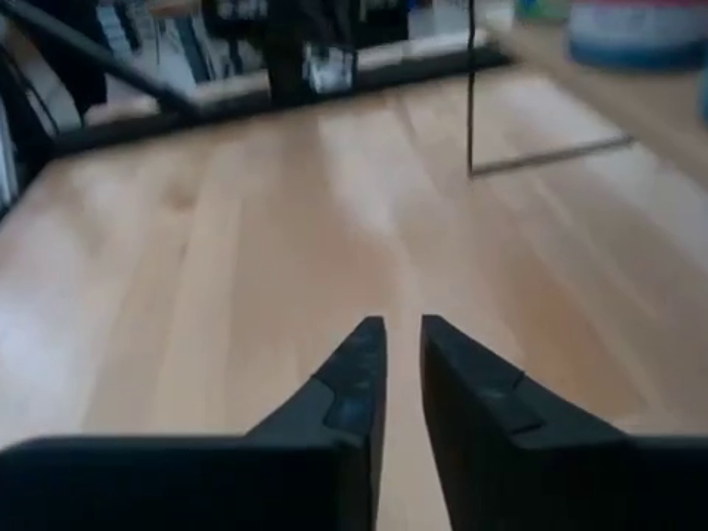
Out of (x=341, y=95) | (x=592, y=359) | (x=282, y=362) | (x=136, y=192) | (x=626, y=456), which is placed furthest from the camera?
(x=341, y=95)

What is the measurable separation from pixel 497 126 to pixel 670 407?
0.349m

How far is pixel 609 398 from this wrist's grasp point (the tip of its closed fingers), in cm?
21.0

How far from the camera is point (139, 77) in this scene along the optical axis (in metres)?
0.649

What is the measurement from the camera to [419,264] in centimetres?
36.8

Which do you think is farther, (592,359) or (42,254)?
(42,254)

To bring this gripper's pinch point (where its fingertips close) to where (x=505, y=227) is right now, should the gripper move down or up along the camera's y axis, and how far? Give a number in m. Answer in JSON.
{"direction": "up", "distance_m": 0.049}

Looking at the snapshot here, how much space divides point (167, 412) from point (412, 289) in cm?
18.3

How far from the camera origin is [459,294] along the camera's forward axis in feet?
1.113

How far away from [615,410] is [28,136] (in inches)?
29.51

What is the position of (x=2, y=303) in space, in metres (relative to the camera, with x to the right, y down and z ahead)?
(-0.306, 0.033, 0.412)

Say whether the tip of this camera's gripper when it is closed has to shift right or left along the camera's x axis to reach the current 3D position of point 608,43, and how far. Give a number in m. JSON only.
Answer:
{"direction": "right", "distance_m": 0.117}

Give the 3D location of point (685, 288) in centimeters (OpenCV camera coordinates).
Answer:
(21.8, 1.5, 31.4)

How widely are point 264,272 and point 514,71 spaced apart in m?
0.451

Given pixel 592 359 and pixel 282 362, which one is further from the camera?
pixel 282 362

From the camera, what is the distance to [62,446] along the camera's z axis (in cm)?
3.6

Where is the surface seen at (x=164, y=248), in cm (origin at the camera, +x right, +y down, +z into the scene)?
(-17.3, -1.5, 43.7)

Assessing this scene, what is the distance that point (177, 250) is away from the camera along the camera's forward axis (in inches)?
16.99

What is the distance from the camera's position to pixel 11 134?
0.638 metres

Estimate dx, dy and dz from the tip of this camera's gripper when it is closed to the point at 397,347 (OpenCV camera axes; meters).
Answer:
(0.018, 0.034, 0.203)

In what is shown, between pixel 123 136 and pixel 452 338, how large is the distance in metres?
0.687

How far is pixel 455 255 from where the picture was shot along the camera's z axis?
371 millimetres

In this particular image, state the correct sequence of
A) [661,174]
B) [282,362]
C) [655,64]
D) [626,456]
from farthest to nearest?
1. [661,174]
2. [282,362]
3. [655,64]
4. [626,456]

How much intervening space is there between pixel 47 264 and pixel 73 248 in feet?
0.088

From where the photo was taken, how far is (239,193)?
493 millimetres

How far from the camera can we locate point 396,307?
0.338 meters

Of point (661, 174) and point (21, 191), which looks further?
point (21, 191)
